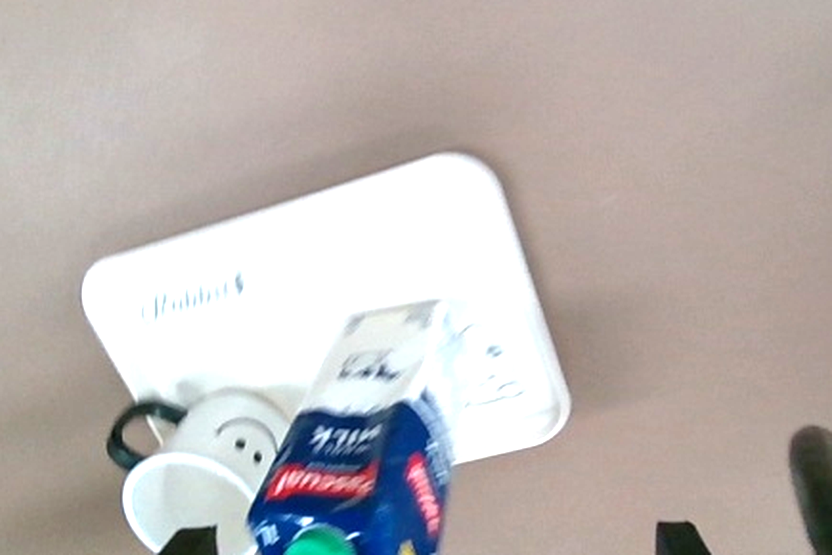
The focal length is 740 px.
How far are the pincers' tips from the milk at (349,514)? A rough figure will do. The fingertips are 0.19 meters from the milk at (349,514).
